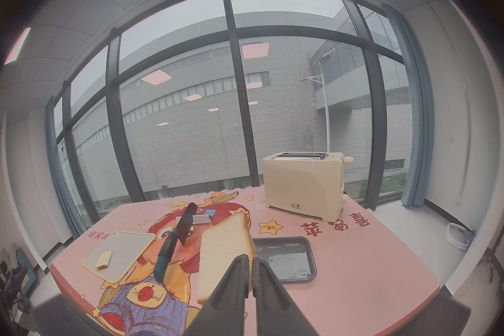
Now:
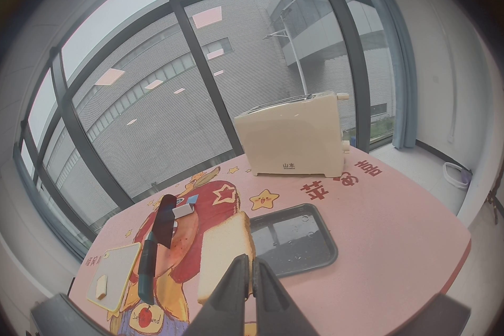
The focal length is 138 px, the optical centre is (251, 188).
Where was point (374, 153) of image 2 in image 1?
[382, 208]
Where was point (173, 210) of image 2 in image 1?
[193, 217]
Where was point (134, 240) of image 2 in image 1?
[148, 231]
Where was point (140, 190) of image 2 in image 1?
[153, 187]
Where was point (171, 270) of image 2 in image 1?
[182, 262]
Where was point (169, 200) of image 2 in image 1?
[191, 207]
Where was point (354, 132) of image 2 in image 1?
[366, 184]
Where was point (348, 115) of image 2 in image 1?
[364, 166]
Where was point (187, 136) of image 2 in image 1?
[213, 155]
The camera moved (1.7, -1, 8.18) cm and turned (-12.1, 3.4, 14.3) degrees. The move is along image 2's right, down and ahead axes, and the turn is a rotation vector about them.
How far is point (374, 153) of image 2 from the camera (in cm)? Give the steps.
In image 1: (382, 208)
Lens distortion: too large to triangulate
Depth ~ 138.1 cm
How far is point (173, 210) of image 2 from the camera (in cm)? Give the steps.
In image 1: (193, 217)
Lens distortion: too large to triangulate
Depth ~ 33.8 cm
